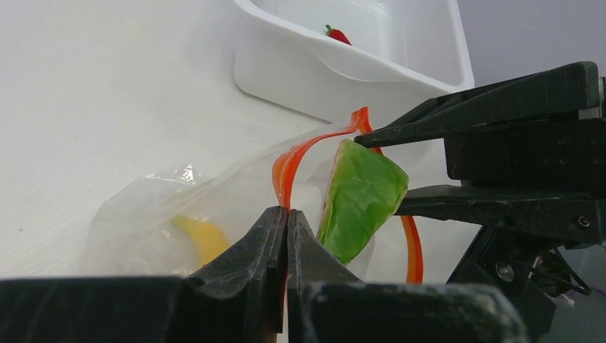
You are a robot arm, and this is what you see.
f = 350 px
Query: Which has the lower depth value, pixel x=586, y=26 or pixel x=256, y=101?
Result: Pixel x=256, y=101
Query: Roughly how far is pixel x=173, y=31 from pixel x=573, y=316 in the actual scene?
Result: 69.8 cm
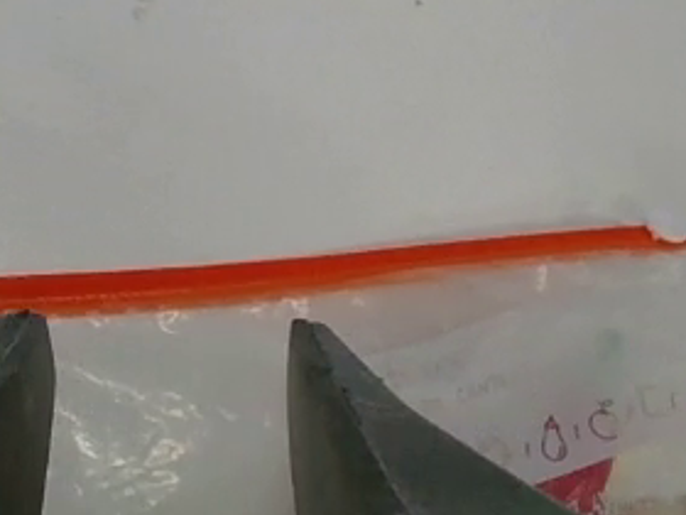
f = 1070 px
Query: Which has the lower depth value, pixel x=679, y=15 or pixel x=356, y=143?
Result: Pixel x=356, y=143
Query: Roughly how far is pixel x=679, y=15 from pixel x=515, y=111 in the actual scene?
Result: 9.9 cm
